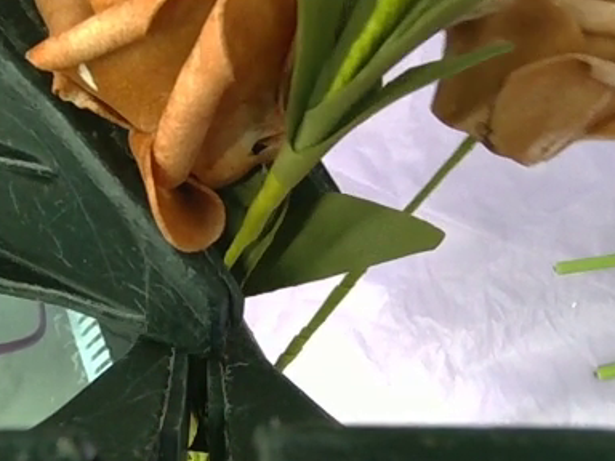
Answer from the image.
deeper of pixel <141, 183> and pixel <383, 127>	pixel <383, 127>
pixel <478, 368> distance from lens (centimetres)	34.9
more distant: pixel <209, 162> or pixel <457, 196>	pixel <457, 196>
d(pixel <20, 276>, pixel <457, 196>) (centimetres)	29.6
